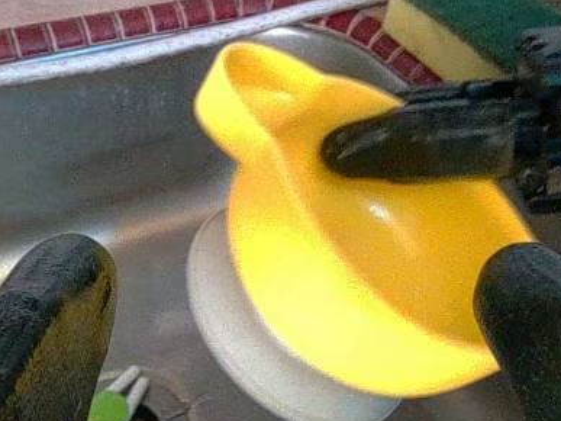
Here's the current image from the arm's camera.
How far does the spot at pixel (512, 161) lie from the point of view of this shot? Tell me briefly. Roughly 7.7 inches.
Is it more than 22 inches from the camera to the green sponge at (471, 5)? No
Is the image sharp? No, it looks somewhat soft and grainy.
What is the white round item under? The yellow duck-shaped bowl.
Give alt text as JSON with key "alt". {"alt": "Black gripper fingers around a yellow duck-shaped bowl in a metal sink"}
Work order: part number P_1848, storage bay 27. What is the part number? P_1848
